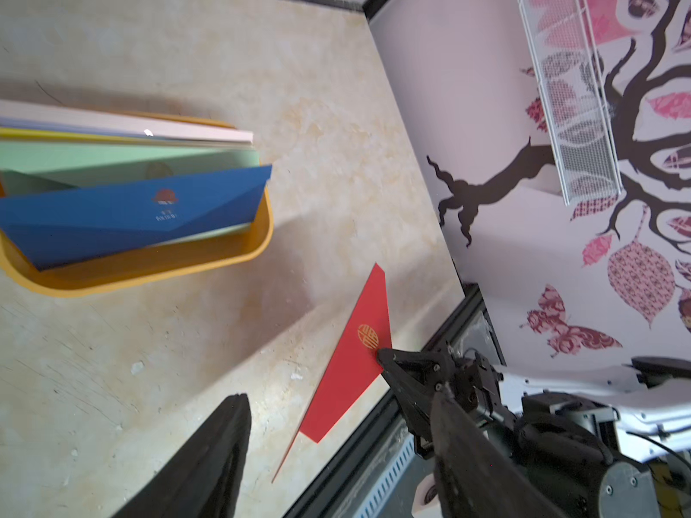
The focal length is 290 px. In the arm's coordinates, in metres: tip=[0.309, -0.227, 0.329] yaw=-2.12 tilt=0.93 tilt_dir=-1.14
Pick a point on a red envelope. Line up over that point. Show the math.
Red envelope: at (347, 372)
Going straight down, the gripper lands at: (171, 354)
Error right in the picture ≈ 0.113 m
Error up in the picture ≈ -0.009 m
Picture right, in the arm's axes = (cos(yaw), sin(yaw)) = (cos(-2.12), sin(-2.12)) = (-0.522, -0.853)
Picture up, in the arm's axes = (-sin(yaw), cos(yaw)) = (0.853, -0.522)
Move = error right * picture right + error up * picture up = 0.113 * (-0.522, -0.853) + (-0.009) * (0.853, -0.522) = (-0.067, -0.092) m
Goal = tip + move = (0.309, -0.227) + (-0.067, -0.092) = (0.242, -0.319) m
Length of the move = sqrt((-0.067)^2 + (-0.092)^2) = 0.114 m
Lined up before the move (within 0.02 m)? 0.114 >= 0.02, so no
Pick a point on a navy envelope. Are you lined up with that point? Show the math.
Navy envelope: at (118, 219)
Going straight down, the gripper lands at: (171, 354)
Error right in the picture ≈ -0.071 m
Error up in the picture ≈ 0.114 m
Picture right, in the arm's axes = (cos(yaw), sin(yaw)) = (cos(-2.12), sin(-2.12)) = (-0.522, -0.853)
Picture up, in the arm's axes = (-sin(yaw), cos(yaw)) = (0.853, -0.522)
Move = error right * picture right + error up * picture up = -0.071 * (-0.522, -0.853) + 0.114 * (0.853, -0.522) = (0.134, 0.001) m
Goal = tip + move = (0.309, -0.227) + (0.134, 0.001) = (0.443, -0.226) m
Length of the move = sqrt(0.134^2 + 0.001^2) = 0.134 m
Lined up (within 0.02 m)? 0.134 >= 0.02, so no
